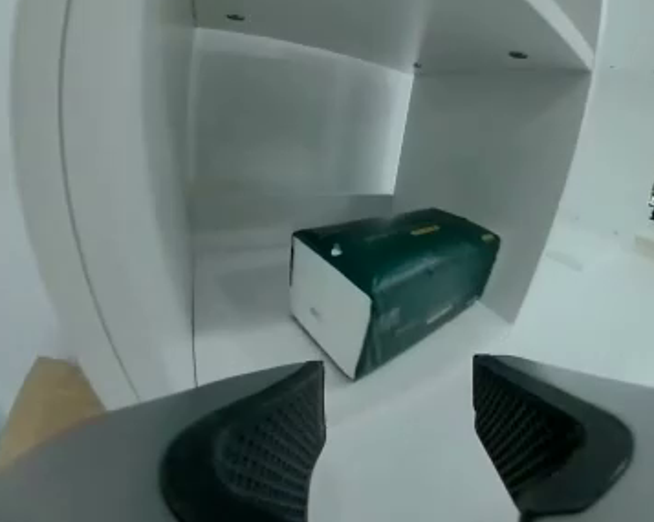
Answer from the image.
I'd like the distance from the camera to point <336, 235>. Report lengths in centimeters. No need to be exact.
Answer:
Point <336, 235> sits about 17 cm away.
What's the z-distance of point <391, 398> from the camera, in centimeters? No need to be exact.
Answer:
It's 17 cm away.
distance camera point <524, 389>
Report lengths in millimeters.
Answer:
Its depth is about 54 mm.
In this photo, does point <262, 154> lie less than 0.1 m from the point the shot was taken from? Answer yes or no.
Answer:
No
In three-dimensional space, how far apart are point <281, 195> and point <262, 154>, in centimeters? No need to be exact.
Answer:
About 5 cm apart.
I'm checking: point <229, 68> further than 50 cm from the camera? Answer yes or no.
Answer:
No
